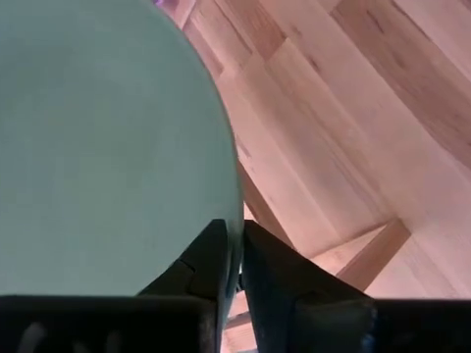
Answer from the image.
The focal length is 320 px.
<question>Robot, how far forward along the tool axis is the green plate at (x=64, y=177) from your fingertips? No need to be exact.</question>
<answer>The green plate at (x=64, y=177) is 5cm ahead.</answer>
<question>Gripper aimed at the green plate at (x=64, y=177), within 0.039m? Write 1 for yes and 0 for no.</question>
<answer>0</answer>
